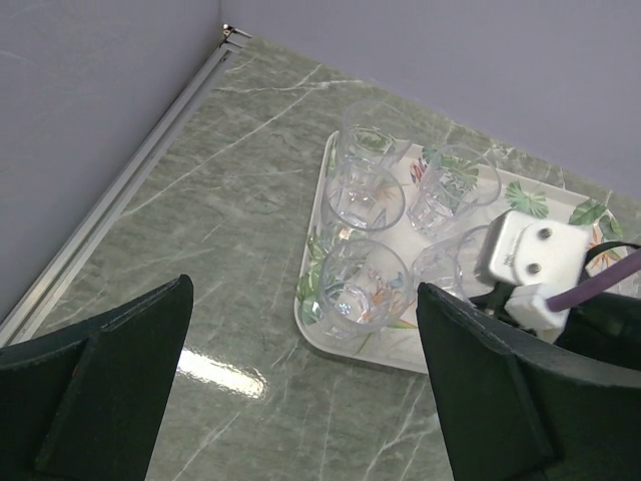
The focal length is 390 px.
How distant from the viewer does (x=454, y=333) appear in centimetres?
10.8

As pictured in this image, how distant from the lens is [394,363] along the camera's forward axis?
40.5 centimetres

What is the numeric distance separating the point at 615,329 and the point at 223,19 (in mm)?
641

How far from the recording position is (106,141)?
1.415 feet

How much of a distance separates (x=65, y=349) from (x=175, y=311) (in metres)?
0.054

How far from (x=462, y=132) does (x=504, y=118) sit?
66 mm

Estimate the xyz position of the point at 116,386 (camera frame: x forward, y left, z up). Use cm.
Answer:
(9.6, 5.0, -3.5)

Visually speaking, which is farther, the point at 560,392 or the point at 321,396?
the point at 321,396

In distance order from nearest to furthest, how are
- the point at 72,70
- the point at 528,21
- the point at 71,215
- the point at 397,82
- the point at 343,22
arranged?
the point at 72,70, the point at 71,215, the point at 528,21, the point at 343,22, the point at 397,82

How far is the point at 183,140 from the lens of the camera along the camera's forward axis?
48.4cm

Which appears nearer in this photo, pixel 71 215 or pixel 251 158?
pixel 71 215

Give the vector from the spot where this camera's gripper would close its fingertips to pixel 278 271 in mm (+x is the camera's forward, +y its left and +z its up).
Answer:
(284, 38, -13)

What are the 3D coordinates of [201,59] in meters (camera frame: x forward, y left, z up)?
(0.584, 0.176, 0.275)

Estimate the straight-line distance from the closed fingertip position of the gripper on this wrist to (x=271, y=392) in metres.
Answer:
0.261

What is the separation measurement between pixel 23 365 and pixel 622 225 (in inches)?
29.20

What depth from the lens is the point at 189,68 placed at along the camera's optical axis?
556 mm

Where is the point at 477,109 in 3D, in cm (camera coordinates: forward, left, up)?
(60.2, -24.4, 20.6)

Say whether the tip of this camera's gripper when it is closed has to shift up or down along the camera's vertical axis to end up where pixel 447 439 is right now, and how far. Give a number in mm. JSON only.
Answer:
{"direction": "down", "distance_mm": 40}

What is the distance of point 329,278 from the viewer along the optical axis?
17.08 inches

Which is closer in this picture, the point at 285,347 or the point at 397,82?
the point at 285,347

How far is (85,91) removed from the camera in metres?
0.372

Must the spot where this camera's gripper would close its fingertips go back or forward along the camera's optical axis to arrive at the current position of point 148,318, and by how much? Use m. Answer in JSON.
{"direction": "back", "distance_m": 0.036}

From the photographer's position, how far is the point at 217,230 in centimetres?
43.9

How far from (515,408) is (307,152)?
0.473 meters

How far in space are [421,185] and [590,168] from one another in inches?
12.34

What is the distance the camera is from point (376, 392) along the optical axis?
0.397 meters

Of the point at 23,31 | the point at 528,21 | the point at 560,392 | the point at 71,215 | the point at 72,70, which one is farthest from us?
the point at 528,21
